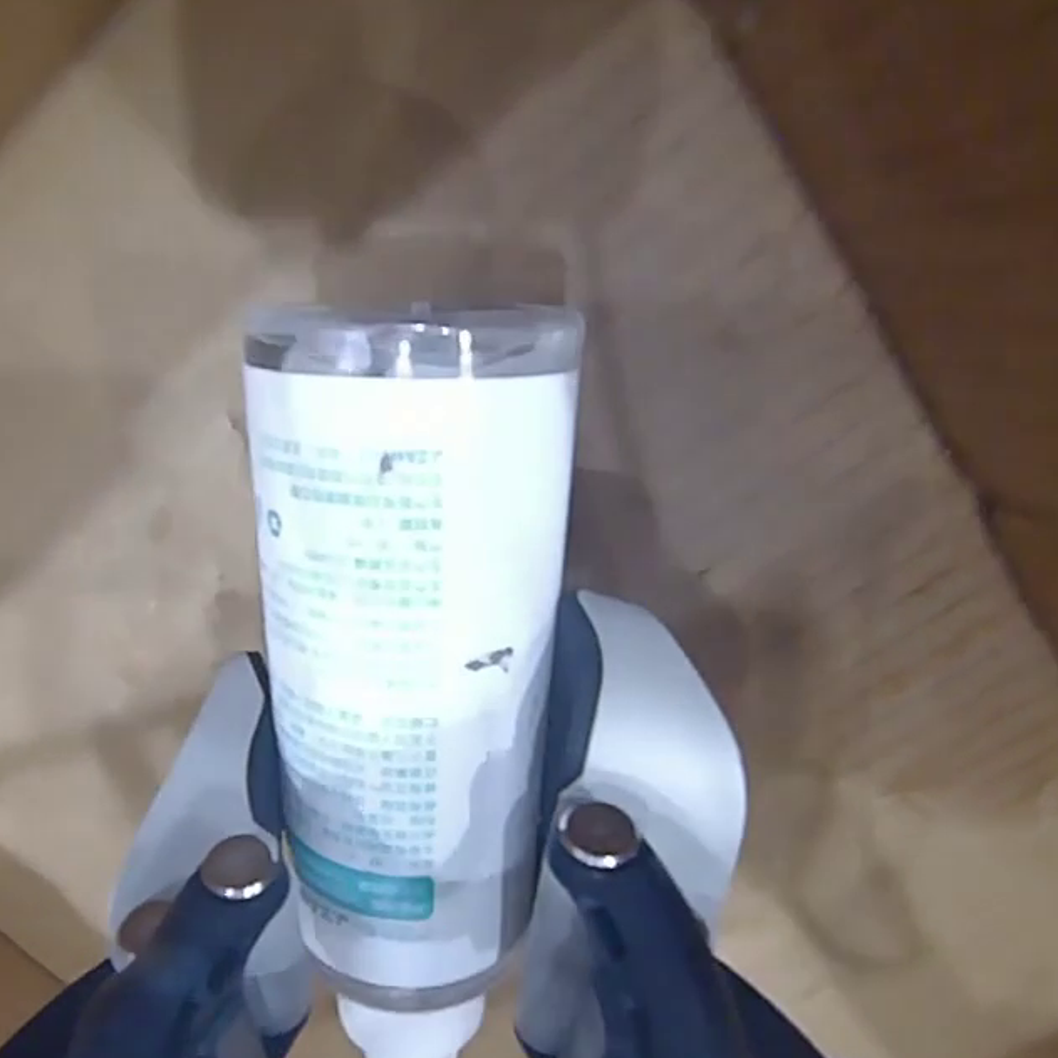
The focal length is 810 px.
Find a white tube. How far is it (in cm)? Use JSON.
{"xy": [403, 612], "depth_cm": 8.9}
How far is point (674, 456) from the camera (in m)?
0.141
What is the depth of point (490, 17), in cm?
11.6
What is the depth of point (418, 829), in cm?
10.2
